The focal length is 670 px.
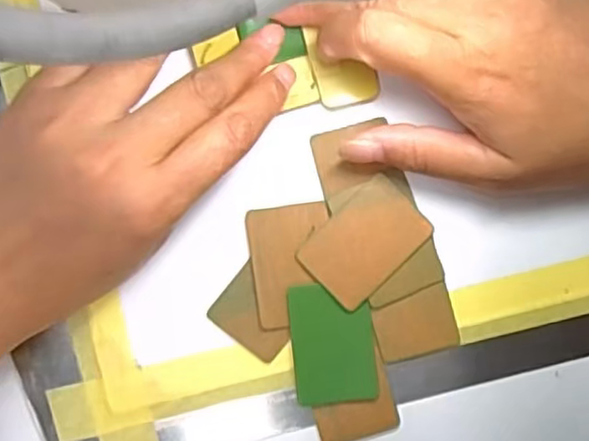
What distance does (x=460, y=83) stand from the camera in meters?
0.239

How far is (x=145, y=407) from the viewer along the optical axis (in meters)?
0.292

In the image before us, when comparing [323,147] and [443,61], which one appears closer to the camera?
[443,61]

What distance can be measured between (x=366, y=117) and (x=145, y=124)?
100 millimetres

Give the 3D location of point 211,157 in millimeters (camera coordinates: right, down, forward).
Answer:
(-29, -22, 240)

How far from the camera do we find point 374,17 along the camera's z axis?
0.776ft

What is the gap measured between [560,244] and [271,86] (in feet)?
0.469

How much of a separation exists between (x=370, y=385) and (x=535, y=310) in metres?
0.080

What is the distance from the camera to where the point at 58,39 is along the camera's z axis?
0.342 feet

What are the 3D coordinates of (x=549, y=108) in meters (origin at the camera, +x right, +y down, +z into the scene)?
(0.094, -0.041, 0.243)

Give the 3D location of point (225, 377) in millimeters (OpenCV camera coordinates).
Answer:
(-30, 68, 293)

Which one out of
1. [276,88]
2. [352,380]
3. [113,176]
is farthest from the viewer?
[352,380]

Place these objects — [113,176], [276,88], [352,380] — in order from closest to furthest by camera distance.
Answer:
[113,176], [276,88], [352,380]

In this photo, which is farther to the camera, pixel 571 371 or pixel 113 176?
pixel 571 371

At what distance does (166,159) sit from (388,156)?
8.7cm

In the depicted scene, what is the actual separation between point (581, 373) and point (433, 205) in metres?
0.098

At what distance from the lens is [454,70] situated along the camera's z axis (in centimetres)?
23.8

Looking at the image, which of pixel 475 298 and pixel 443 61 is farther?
pixel 475 298

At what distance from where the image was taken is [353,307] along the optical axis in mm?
284

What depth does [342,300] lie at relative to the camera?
0.930ft

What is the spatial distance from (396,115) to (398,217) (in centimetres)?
4.5

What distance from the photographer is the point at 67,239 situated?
0.761 feet

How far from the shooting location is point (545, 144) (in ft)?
0.814
